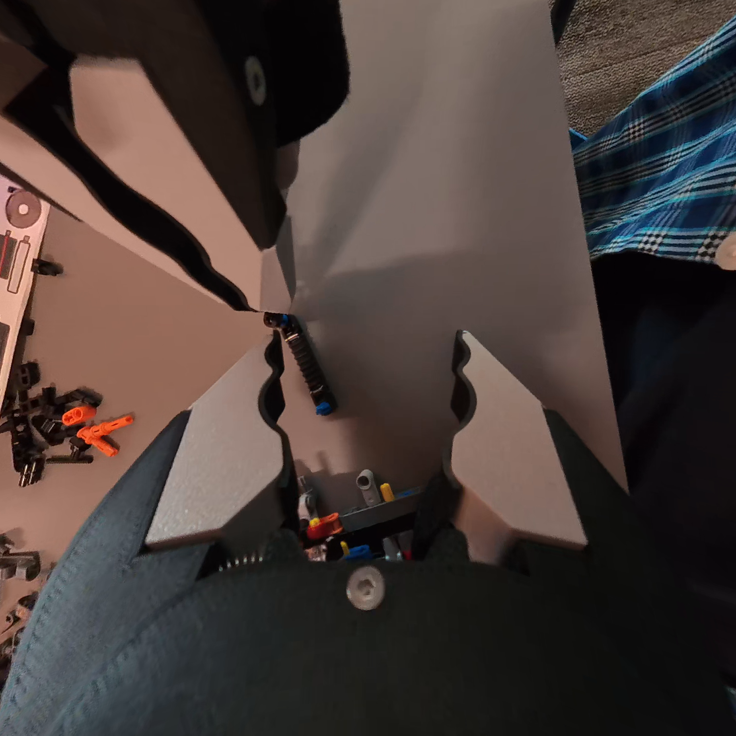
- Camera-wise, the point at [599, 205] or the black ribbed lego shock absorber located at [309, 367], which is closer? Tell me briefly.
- The black ribbed lego shock absorber located at [309, 367].
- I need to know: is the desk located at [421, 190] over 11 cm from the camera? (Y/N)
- Y
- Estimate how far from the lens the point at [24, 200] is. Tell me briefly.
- Around 19 cm.
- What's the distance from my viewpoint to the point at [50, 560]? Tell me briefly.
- Looks like 21 cm.
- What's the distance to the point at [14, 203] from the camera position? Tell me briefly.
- 20 cm or so.
